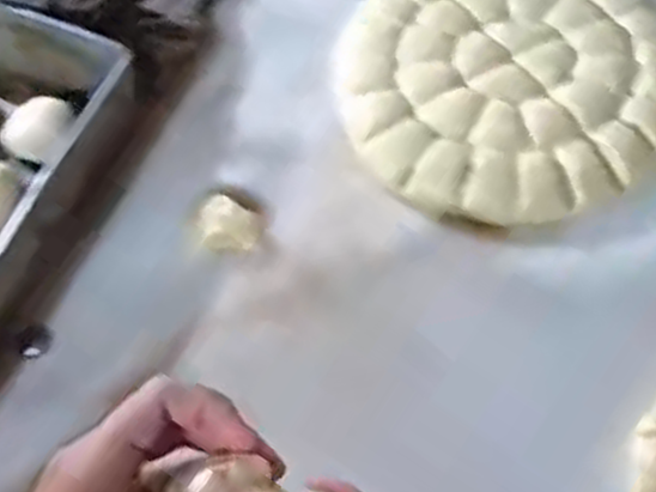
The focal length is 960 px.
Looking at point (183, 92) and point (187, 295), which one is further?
point (183, 92)

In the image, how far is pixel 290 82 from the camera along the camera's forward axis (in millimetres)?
721

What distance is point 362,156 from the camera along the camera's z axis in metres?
0.69

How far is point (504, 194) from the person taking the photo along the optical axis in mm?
672

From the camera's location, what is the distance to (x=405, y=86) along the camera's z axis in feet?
2.34

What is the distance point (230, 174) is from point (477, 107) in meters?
0.19

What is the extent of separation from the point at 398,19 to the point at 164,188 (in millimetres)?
231

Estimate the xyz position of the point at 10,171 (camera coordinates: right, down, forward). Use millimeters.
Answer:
(-222, -52, 669)

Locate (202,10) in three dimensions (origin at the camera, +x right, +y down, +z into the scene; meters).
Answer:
(-0.100, -0.188, 0.762)

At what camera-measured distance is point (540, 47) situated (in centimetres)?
73.9

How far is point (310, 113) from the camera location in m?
0.71

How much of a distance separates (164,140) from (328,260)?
6.13 inches

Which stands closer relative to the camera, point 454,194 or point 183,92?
point 454,194

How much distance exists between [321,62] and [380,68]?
0.148ft

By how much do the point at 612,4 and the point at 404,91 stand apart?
0.633ft

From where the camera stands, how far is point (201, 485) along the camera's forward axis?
37.3cm

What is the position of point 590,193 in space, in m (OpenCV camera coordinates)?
(0.187, -0.038, 0.682)

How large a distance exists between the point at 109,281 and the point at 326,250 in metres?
0.15

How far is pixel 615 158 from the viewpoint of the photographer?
69.0 centimetres

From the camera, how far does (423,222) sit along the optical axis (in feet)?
2.20
